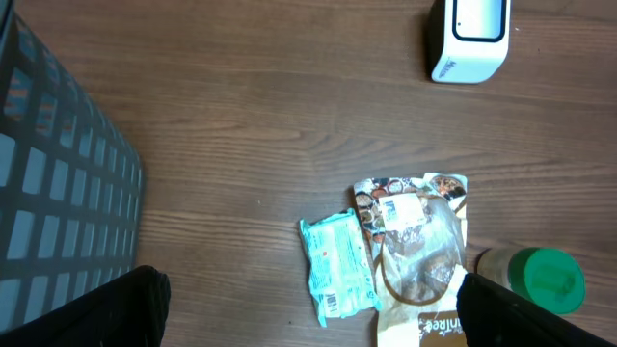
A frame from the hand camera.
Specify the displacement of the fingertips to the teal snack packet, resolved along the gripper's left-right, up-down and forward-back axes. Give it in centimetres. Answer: Right: 3.7 cm, down: 20.3 cm, forward: 19.6 cm.
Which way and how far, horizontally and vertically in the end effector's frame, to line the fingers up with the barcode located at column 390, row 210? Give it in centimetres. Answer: Right: 9.6 cm, down: 13.0 cm.
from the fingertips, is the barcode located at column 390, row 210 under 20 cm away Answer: No.
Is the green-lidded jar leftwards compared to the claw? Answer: No.
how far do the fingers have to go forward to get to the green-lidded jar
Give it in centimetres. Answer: 17.2 cm.
